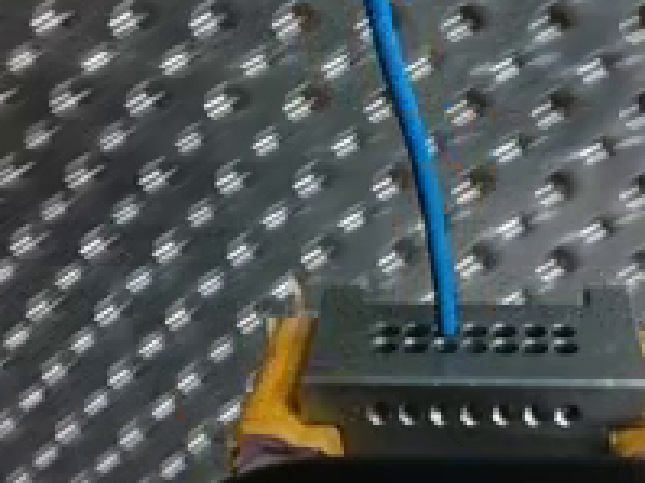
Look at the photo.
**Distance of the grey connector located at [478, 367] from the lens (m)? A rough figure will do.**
Approximately 0.11 meters

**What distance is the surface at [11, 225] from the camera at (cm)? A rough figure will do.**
Approximately 27 centimeters

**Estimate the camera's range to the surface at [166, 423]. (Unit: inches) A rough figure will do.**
Approximately 11 inches

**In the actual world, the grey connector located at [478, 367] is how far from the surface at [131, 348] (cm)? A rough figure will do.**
Approximately 18 centimeters

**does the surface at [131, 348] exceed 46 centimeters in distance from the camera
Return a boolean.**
False

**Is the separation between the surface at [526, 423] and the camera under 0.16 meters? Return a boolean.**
True

